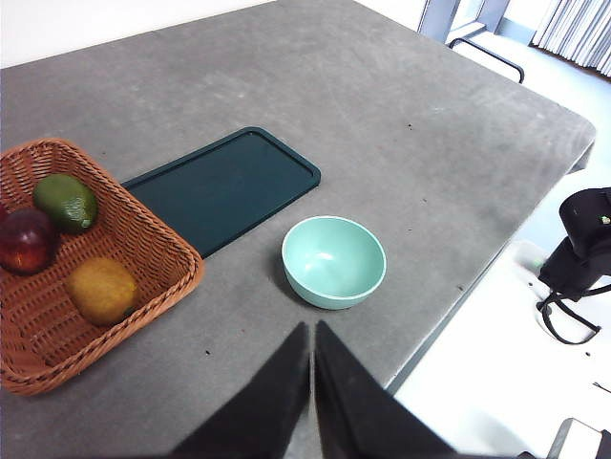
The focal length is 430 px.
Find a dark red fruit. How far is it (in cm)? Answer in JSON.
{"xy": [29, 233], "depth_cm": 43.2}
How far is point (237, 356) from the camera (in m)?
0.447
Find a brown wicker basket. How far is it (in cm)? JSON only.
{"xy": [50, 343], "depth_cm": 41.6}
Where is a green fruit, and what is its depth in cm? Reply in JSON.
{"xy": [71, 205], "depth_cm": 47.2}
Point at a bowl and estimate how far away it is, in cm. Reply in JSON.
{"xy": [334, 258], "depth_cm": 53.0}
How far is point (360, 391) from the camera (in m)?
0.084
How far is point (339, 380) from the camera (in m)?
0.088
